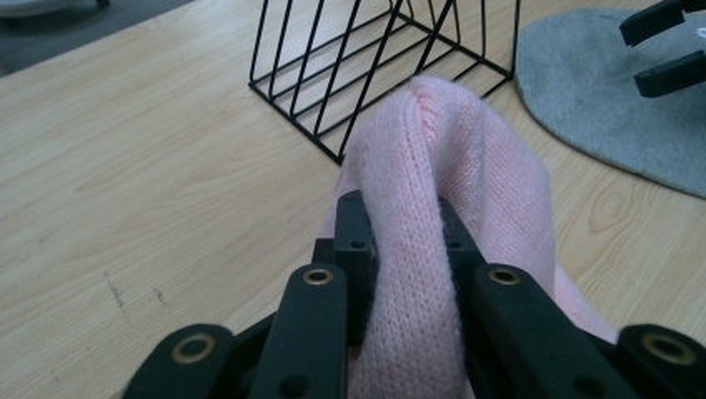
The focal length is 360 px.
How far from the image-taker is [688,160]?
0.280m

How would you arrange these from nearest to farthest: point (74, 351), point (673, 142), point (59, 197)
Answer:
point (74, 351), point (59, 197), point (673, 142)

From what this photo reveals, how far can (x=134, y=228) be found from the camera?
252 millimetres

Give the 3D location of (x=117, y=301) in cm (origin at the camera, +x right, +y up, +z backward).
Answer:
(-14.7, -6.3, -22.3)

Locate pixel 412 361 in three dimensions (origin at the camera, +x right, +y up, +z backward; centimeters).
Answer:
(1.2, -3.3, -7.3)

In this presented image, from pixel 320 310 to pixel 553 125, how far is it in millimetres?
301

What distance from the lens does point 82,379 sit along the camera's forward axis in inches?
7.83

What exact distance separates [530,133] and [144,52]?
37.8cm

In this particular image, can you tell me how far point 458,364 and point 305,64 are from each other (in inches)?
10.77

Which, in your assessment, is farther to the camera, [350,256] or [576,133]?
[576,133]

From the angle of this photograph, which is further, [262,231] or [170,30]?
[170,30]

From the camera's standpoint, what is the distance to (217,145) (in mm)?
294

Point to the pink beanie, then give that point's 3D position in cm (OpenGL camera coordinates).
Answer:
[433,190], at (1.9, 0.2, -8.6)

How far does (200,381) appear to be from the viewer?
0.051 m

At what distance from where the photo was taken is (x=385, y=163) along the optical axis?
0.093m

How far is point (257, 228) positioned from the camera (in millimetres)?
252

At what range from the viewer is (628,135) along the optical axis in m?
0.295

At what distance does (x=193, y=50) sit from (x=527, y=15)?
36.2 centimetres
